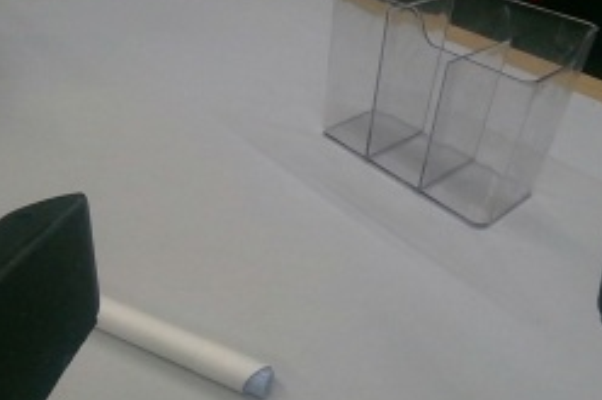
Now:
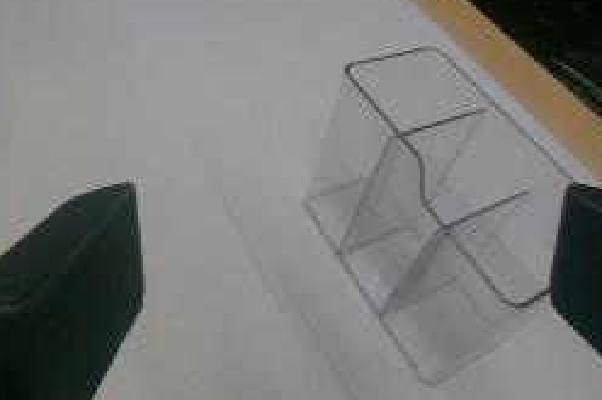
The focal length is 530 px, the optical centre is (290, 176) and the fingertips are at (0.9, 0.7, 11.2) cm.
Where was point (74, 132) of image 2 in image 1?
[106, 122]
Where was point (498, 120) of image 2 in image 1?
out of view
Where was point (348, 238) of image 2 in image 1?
[370, 147]
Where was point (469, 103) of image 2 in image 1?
out of view
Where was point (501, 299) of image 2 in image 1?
[519, 82]
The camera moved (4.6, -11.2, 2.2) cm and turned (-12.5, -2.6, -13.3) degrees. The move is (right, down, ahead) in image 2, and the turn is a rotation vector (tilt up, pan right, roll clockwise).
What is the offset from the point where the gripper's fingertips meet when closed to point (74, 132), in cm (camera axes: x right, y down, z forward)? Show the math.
Same point in image 1: (106, 122)
Lens distortion: small
Corrected for the turn = (106, 122) rotated by (12.5, 2.6, 13.3) degrees = (155, -38)
Parallax in y = -38 - 132 = -170 px
Pixels from centre = -38 - 176 = -214 px
Depth = (focal length * move down - pixels from centre * move ahead) / parallax = (530 * (-11.2) - (-214) * 2.2) / (-170) = (-5936 - (-470.8)) / (-170) = -5465.2 / (-170) = 32.1 cm
Right of the camera = (x - centre x) * depth / focal length = (74 - 290) * 32.1 / 530 = -13.1 cm
Down from the camera = (y - centre y) * depth / focal length = (132 - 176) * 32.1 / 530 = -2.7 cm
Offset = (right, down, depth) - fingertips = (-13.1, -2.7, 32.1) - (0.9, 0.7, 11.2) = (-14.0, -3.4, 20.9) cm
Between the fingers? no
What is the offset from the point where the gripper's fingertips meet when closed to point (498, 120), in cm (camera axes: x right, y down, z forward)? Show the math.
Same point in image 1: out of view, so can't triangulate
Depth by eye: about 24.8 cm
Right of the camera = (x - centre x) * depth / focal length = (498 - 290) * 24.8 / 530 = 9.7 cm
Down from the camera = (y - centre y) * depth / focal length = (120 - 176) * 24.8 / 530 = -2.6 cm
Offset = (right, down, depth) - fingertips = (9.7, -2.6, 24.8) - (0.9, 0.7, 11.2) = (8.8, -3.3, 13.6) cm
Between the fingers? no
